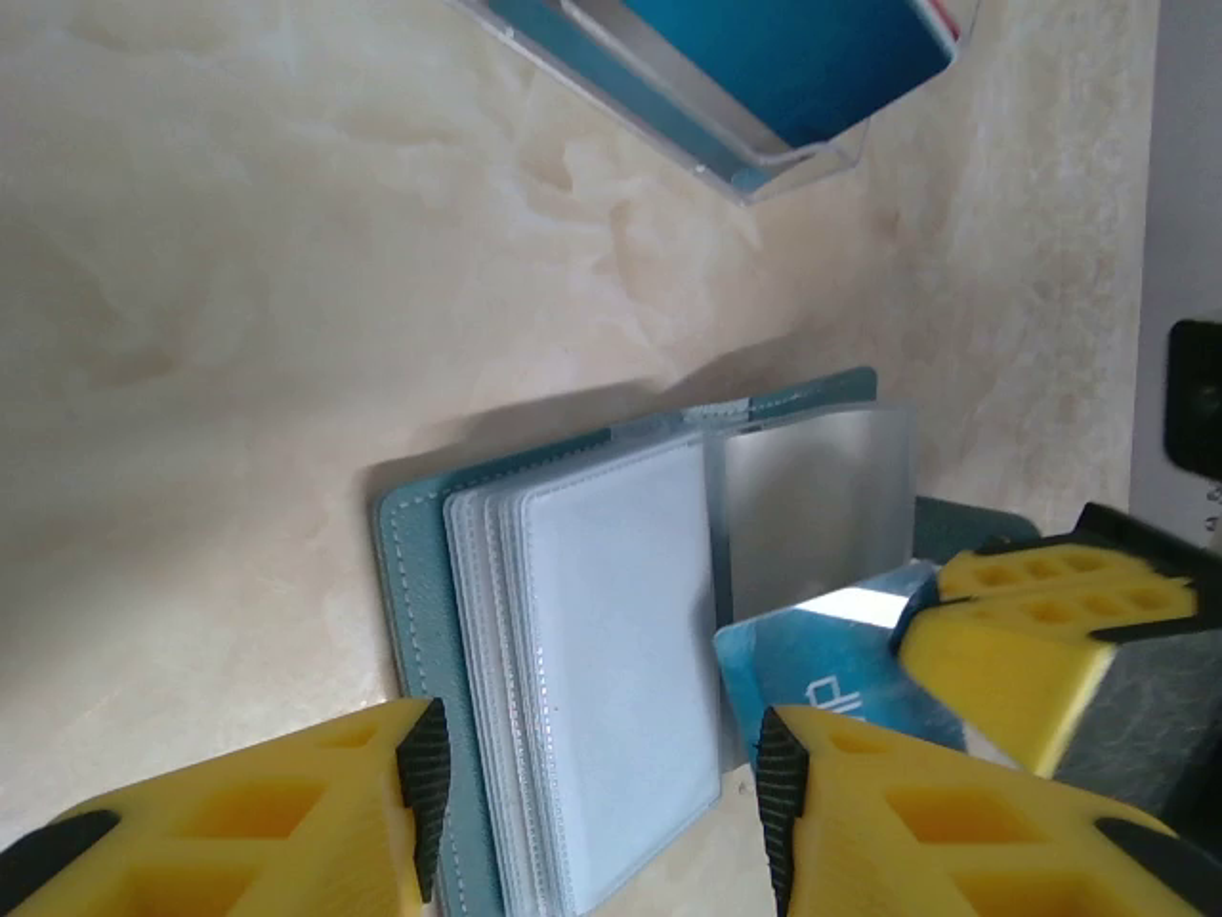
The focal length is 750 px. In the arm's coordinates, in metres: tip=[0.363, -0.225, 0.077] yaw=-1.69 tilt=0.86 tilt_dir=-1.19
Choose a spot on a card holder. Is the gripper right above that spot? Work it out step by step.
Card holder: at (573, 669)
Spot straight below the gripper: (368, 634)
Offset right in the image ≈ 0.036 m
Offset up in the image ≈ -0.011 m
Image right, in the arm's axes = (cos(yaw), sin(yaw)) = (cos(-1.69), sin(-1.69)) = (-0.119, -0.993)
Image up, in the arm's axes = (-sin(yaw), cos(yaw)) = (0.993, -0.119)
Move = offset right · image right + offset up · image up = 0.036 · (-0.119, -0.993) + (-0.011) · (0.993, -0.119) = (-0.015, -0.034) m
Goal = tip + move = (0.363, -0.225) + (-0.015, -0.034) = (0.348, -0.259) m
Distance to move = √((-0.015)² + (-0.034)²) = 0.037 m
Lined up (within 0.02 m)? 0.037 ≥ 0.02, so no
